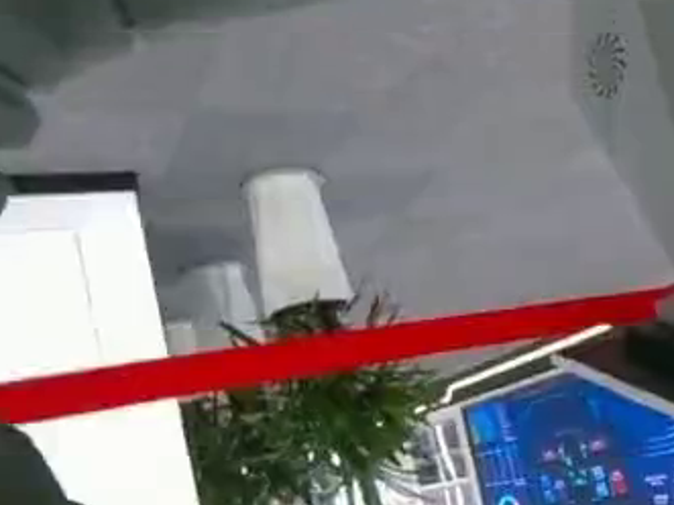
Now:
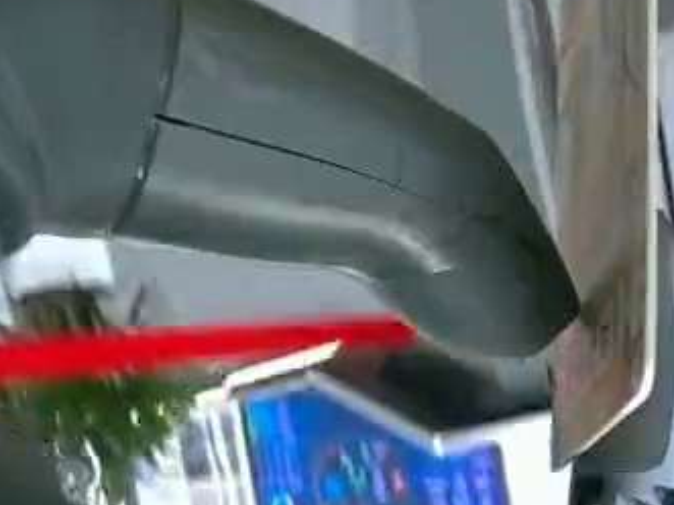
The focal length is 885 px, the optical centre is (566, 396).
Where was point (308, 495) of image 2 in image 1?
[531, 493]
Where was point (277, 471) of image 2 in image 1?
[501, 469]
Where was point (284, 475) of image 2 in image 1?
[507, 473]
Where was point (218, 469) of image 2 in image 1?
[444, 470]
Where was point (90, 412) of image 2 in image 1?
[339, 418]
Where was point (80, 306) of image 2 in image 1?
[325, 322]
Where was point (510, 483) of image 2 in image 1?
out of view
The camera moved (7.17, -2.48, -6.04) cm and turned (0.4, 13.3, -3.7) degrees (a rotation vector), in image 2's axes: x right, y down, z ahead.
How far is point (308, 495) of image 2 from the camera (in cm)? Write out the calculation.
In image 1: (531, 493)
Lens distortion: small
With the camera's turn undone = (531, 493) rotated by (-0.4, -13.3, 3.7) degrees = (313, 494)
Shift in x = 313 - 308 = 5 px, too small to triangulate
Estimated depth ≈ 947.5 cm
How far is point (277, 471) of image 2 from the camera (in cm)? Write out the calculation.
In image 1: (501, 469)
Lens distortion: small
With the camera's turn undone = (501, 469) rotated by (-0.4, -13.3, 3.7) degrees = (282, 467)
Shift in x = 282 - 277 = 5 px, too small to triangulate
Estimated depth ≈ 985.2 cm
